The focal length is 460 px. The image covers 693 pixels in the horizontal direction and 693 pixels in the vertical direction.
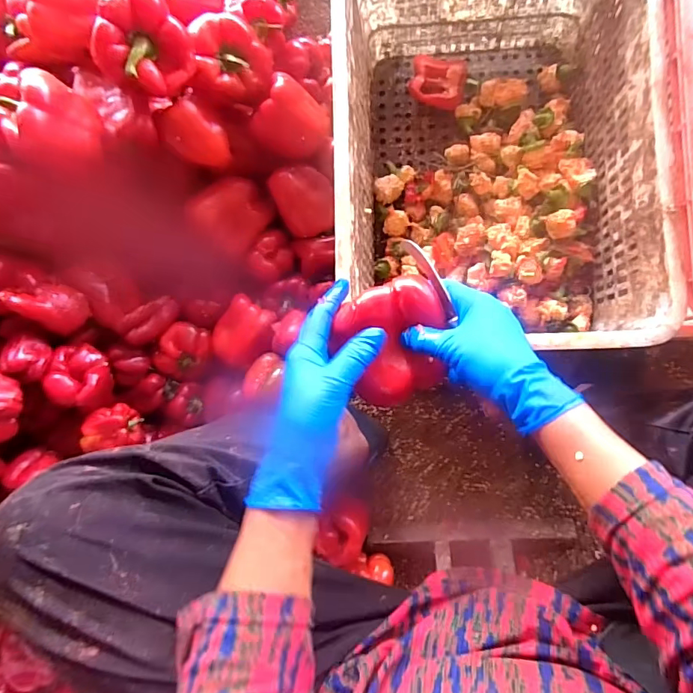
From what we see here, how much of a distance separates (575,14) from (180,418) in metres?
0.840

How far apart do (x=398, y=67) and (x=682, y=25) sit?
0.442 metres

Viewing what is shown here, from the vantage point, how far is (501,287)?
63.8 centimetres

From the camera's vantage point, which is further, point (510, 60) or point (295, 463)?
point (510, 60)

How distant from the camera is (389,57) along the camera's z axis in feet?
2.504

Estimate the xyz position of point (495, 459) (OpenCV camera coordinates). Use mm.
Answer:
(240, 180, 727)

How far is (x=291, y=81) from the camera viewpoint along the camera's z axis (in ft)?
2.024

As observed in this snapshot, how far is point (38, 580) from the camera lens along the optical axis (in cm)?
35.0

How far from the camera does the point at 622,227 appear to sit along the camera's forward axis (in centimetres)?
53.0

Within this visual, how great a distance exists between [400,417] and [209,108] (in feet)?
1.724

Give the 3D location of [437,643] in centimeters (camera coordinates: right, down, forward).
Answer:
(7.5, 23.8, 37.5)

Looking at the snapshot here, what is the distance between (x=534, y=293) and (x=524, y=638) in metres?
0.446

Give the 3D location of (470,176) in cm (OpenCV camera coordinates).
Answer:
(19.0, -26.0, 67.9)

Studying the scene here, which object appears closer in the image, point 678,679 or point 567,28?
point 678,679

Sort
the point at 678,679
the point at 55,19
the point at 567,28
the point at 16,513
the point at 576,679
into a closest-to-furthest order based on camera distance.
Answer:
1. the point at 678,679
2. the point at 576,679
3. the point at 16,513
4. the point at 55,19
5. the point at 567,28

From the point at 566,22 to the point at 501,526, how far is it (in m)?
0.785

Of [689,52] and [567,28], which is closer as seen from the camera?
[689,52]

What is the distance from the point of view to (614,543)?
294 mm

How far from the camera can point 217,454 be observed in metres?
0.489

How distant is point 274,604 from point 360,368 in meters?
0.176

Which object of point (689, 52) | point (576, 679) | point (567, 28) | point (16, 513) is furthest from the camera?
point (567, 28)

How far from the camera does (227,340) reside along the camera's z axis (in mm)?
703

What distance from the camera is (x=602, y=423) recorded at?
12.46 inches
